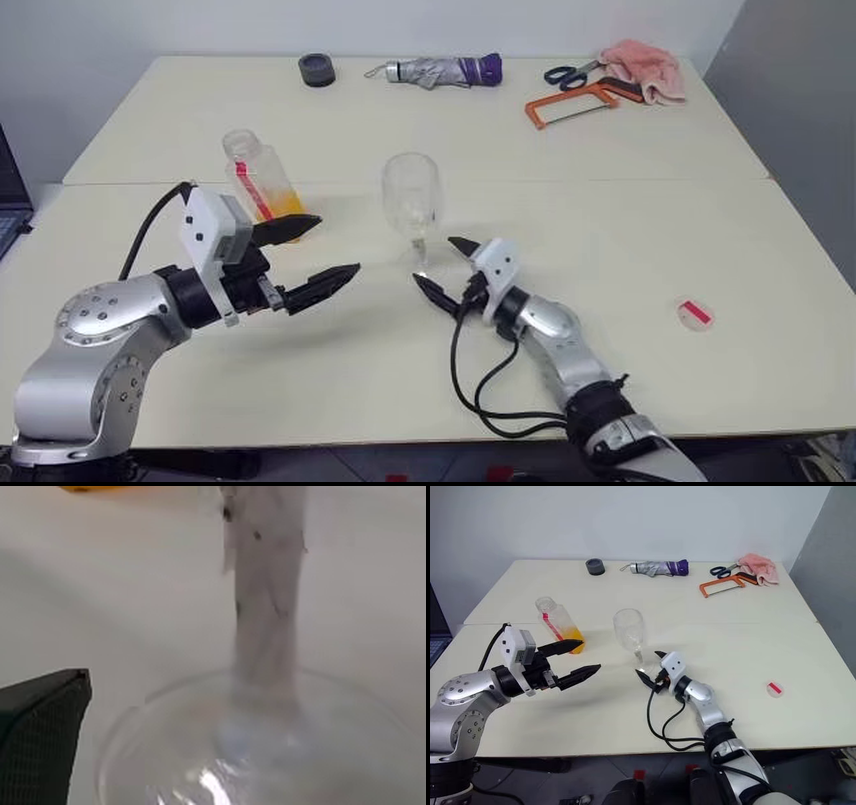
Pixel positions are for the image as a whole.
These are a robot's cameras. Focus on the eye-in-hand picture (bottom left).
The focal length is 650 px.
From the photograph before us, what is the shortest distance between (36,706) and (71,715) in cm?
1.4

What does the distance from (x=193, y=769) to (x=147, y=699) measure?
0.03 metres

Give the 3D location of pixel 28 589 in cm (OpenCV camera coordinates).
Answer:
(-6.0, -1.9, 21.5)

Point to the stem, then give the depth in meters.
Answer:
(267, 529), 0.100 meters

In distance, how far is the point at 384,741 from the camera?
13.9 cm

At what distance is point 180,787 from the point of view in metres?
0.13

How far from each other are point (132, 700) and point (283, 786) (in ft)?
0.15

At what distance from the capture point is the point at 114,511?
278mm

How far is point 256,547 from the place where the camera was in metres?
0.10

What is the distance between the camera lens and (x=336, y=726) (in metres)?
0.14

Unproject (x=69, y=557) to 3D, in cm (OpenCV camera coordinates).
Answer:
(-5.2, -3.2, 23.8)

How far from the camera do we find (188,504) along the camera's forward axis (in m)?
0.28

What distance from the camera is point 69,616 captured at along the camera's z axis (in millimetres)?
198

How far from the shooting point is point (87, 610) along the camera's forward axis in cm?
20.0
